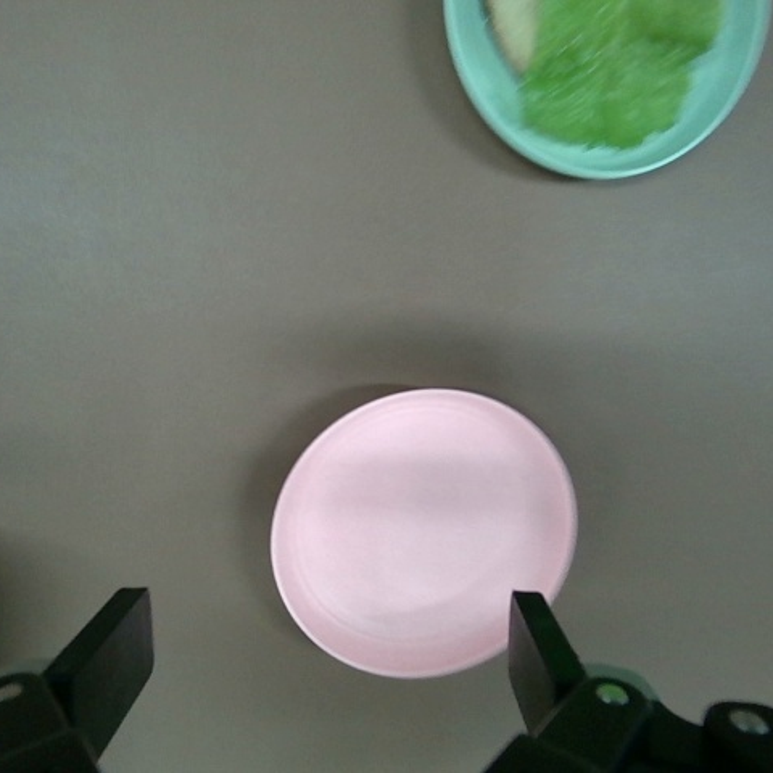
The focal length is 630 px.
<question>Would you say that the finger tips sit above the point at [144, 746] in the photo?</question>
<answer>Yes</answer>
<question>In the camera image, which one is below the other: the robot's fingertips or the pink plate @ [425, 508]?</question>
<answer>The robot's fingertips</answer>
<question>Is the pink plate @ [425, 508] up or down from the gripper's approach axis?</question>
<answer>Down</answer>
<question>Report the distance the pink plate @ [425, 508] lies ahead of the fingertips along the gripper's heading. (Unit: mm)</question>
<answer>254 millimeters</answer>
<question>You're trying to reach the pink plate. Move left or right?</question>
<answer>Right</answer>
